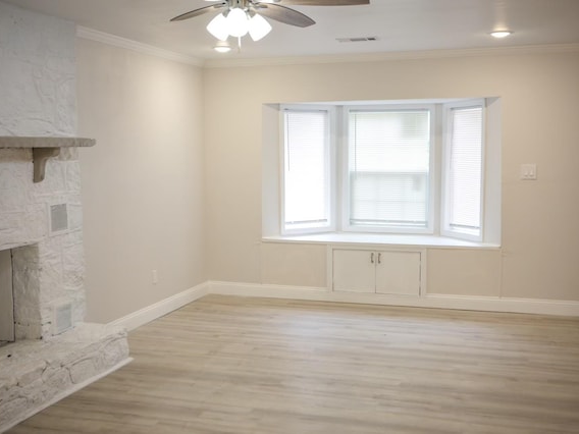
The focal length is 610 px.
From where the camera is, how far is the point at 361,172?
6.65 metres

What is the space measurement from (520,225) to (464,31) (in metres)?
1.91

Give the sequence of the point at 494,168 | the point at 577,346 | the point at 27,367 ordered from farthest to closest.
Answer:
the point at 494,168, the point at 577,346, the point at 27,367

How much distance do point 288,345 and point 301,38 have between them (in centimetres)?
250

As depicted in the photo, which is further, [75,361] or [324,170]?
[324,170]

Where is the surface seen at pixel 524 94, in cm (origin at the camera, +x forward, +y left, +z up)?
(549, -214, 112)

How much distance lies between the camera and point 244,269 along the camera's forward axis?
6.43m

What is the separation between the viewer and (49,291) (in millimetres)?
4169

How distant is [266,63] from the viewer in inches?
242

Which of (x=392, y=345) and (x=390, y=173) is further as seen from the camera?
(x=390, y=173)

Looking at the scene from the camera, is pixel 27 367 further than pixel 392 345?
No

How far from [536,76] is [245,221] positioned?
314cm

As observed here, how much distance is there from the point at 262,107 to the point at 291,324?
225cm

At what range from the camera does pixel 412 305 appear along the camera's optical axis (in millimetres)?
5924

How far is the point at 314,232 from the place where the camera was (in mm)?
6640

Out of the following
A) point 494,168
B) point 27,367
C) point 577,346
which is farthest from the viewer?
point 494,168

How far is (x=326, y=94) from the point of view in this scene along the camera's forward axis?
6.05 m

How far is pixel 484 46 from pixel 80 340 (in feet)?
13.7

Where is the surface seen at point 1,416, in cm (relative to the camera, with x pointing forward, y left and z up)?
(337, 158, -109)

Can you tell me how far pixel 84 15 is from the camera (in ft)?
13.7

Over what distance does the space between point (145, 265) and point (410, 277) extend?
252 cm

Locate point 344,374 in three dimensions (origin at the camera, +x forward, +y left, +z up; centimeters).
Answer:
(415, -37, -108)

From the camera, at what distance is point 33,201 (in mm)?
3994
